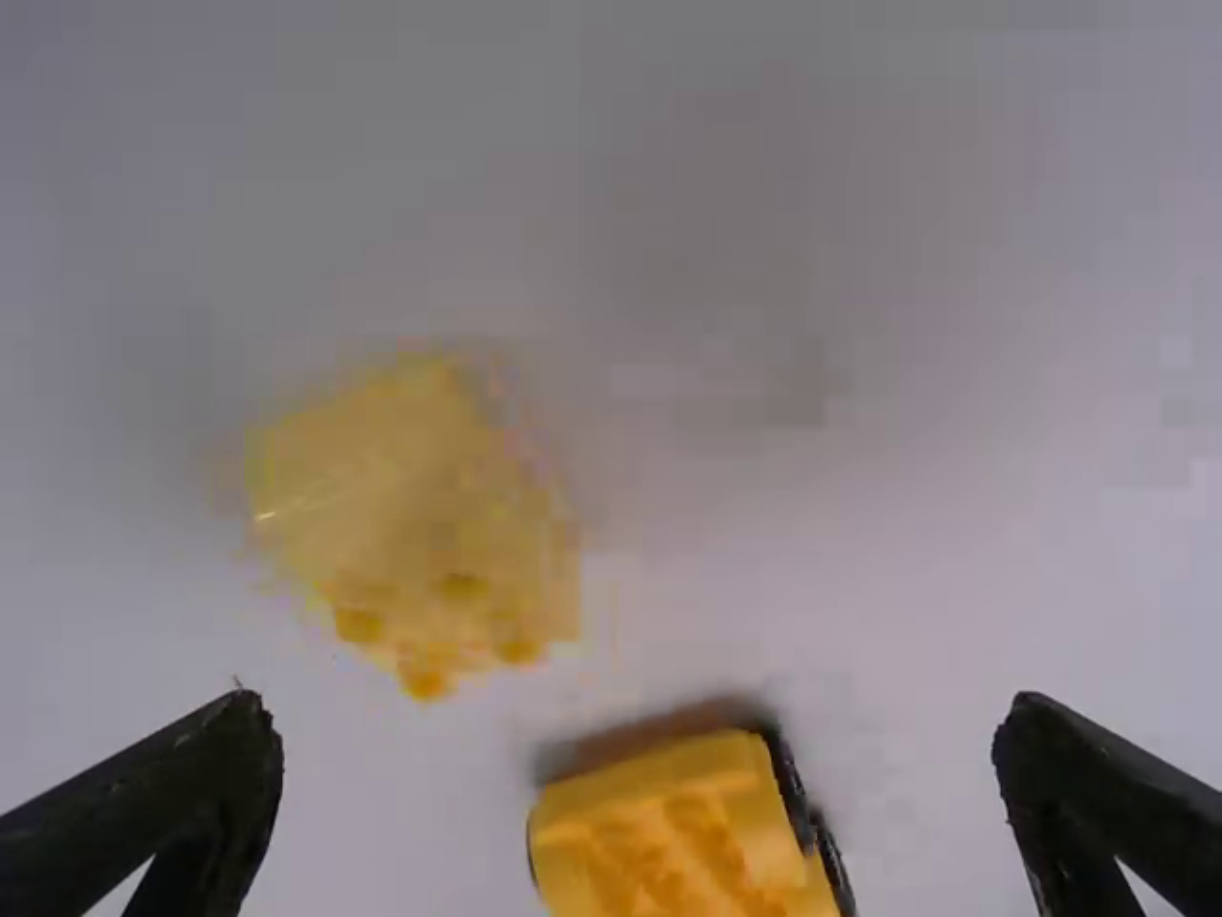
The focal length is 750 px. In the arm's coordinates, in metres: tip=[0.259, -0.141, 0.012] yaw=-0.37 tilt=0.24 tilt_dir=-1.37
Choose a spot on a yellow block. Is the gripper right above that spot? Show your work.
Yellow block: pixel (421, 526)
Going straight down, the gripper lands at: (597, 514)
Gap right in the image ≈ -0.025 m
Gap up in the image ≈ 0.016 m
Image right, in the arm's axes = (cos(yaw), sin(yaw)) = (cos(-0.37), sin(-0.37)) = (0.932, -0.362)
Image up, in the arm's axes = (-sin(yaw), cos(yaw)) = (0.362, 0.932)
Move = gap right · image right + gap up · image up = -0.025 · (0.932, -0.362) + 0.016 · (0.362, 0.932) = (-0.018, 0.024) m
New position = tip + move = (0.259, -0.141) + (-0.018, 0.024) = (0.241, -0.117) m
Distance to move = √((-0.018)² + 0.024²) = 0.030 m
Lined up (within 0.02 m)? 0.030 ≥ 0.02, so no
